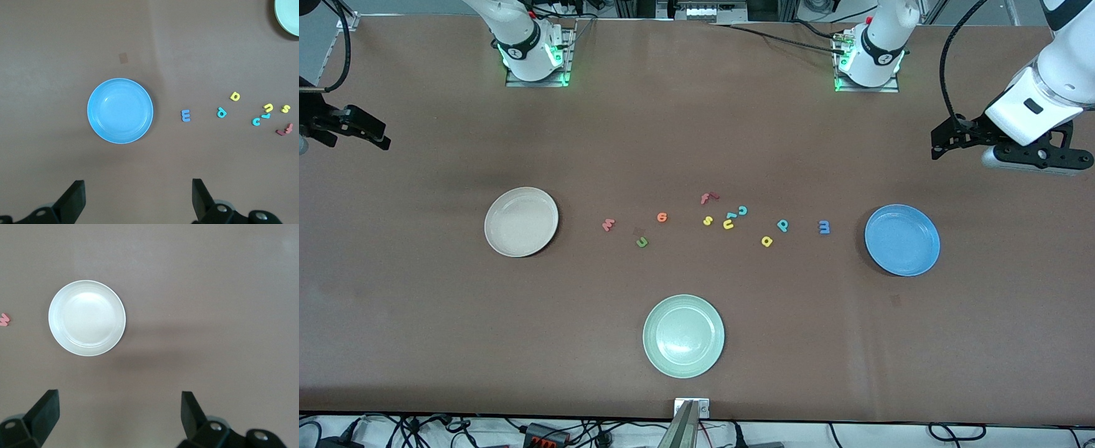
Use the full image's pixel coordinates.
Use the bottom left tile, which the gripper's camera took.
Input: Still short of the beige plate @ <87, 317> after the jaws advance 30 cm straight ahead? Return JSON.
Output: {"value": true}
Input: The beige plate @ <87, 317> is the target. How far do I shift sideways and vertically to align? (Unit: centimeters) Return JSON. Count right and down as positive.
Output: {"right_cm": -11.6, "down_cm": -2.0}
